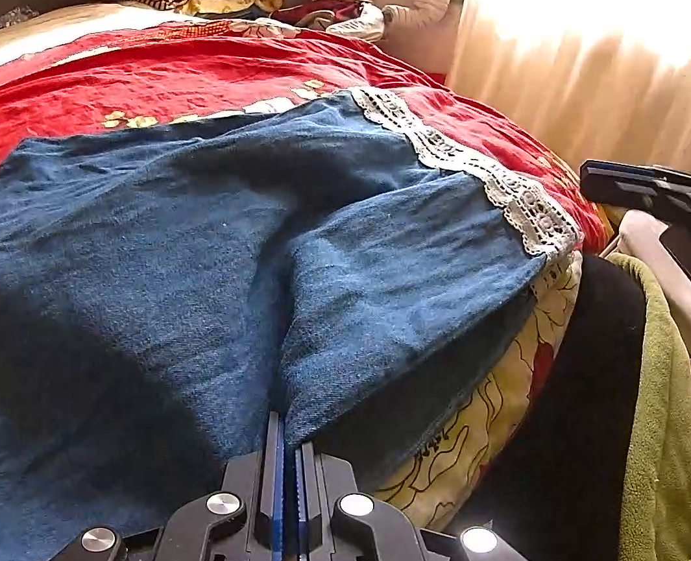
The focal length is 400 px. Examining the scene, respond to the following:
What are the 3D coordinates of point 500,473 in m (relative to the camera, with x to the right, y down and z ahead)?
(0.083, 0.094, 0.176)

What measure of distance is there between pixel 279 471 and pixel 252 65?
419 millimetres

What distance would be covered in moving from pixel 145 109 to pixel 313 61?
0.721ft

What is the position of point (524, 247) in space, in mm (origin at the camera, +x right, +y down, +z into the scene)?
(104, -21, 216)

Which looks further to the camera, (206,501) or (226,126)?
(226,126)

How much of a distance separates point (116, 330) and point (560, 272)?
25.3cm

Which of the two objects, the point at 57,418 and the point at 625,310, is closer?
the point at 57,418

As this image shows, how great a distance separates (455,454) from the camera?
0.157 m

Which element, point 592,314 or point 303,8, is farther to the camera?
point 303,8

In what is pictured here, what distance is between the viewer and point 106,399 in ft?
0.338

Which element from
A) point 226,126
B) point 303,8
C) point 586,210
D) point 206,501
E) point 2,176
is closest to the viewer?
point 206,501

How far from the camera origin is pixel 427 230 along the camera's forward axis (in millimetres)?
198

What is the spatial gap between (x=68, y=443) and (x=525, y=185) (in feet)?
0.942

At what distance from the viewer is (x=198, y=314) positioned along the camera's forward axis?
12.6 cm

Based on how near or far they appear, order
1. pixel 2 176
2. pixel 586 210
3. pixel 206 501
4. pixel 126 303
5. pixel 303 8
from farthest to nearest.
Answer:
1. pixel 303 8
2. pixel 586 210
3. pixel 2 176
4. pixel 126 303
5. pixel 206 501

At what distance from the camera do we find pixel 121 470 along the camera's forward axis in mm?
97

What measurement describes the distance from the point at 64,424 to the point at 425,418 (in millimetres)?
131

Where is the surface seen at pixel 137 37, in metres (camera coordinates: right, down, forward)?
(-0.297, -0.388, 0.469)

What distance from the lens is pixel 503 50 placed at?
124.1 cm

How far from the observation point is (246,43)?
0.413 meters

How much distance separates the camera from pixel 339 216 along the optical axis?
0.187m

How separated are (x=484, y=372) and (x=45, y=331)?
0.181 meters

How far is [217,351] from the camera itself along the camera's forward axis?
0.121 metres
